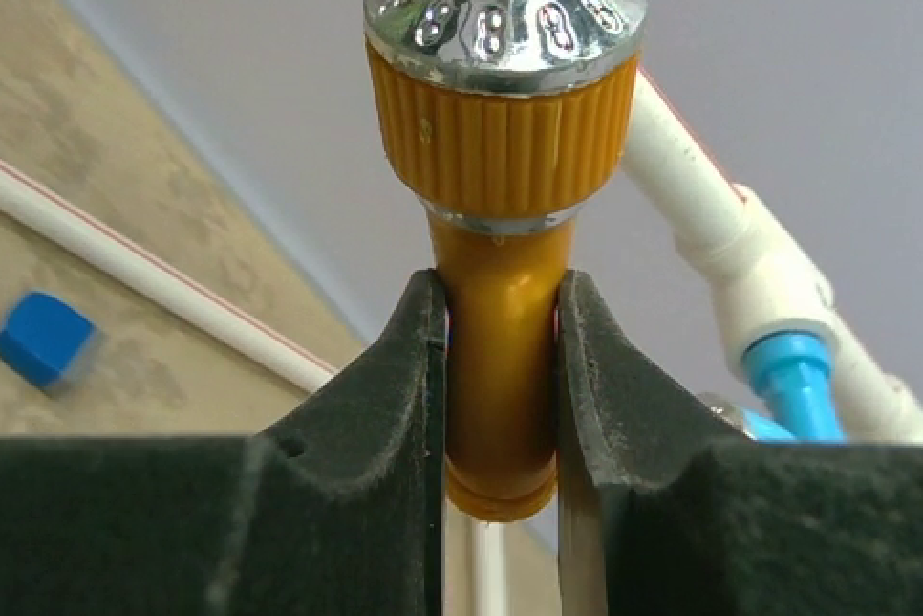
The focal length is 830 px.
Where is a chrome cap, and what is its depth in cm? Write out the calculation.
Pixel: (507, 14)
Endpoints: (364, 7), (644, 7)
Size in the image = 644 − 364 = 280 px
Physical size ≈ 3.6 cm
Distance from the camera = focal length × physical size / size in the image = 830 × 3.6 / 280 = 10.7 cm
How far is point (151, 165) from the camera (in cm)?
62.1
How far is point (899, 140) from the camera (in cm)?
59.9
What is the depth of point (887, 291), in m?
0.65
